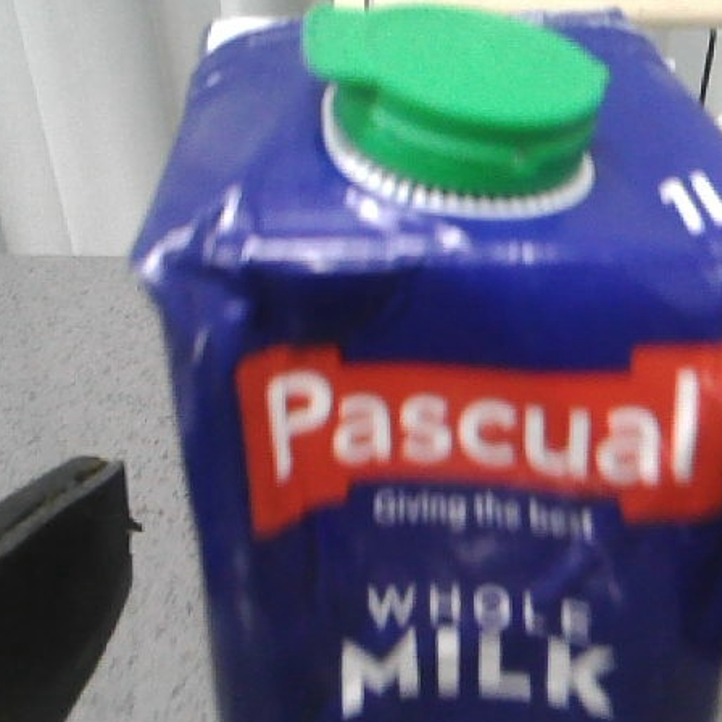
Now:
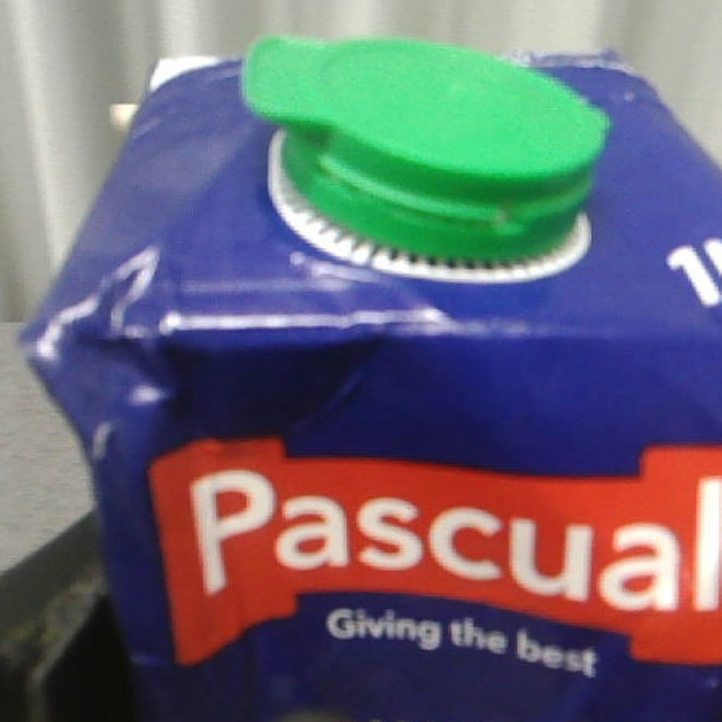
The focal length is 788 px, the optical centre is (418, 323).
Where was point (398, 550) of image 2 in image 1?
moved
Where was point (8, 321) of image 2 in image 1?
hidden
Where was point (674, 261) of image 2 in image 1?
moved
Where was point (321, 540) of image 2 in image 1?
moved
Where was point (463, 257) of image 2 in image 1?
moved
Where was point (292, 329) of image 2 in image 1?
moved
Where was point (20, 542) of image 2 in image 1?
hidden
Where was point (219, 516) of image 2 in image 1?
moved
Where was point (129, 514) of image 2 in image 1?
on the gripper
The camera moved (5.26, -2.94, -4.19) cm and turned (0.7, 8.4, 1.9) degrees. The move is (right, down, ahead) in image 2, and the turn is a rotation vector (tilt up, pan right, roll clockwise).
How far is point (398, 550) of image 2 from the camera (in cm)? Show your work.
Same point in image 1: it moved, so can't triangulate
Depth ~ 6.6 cm
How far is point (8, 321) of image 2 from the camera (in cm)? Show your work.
Same point in image 1: hidden, so can't triangulate
Depth ~ 56.7 cm
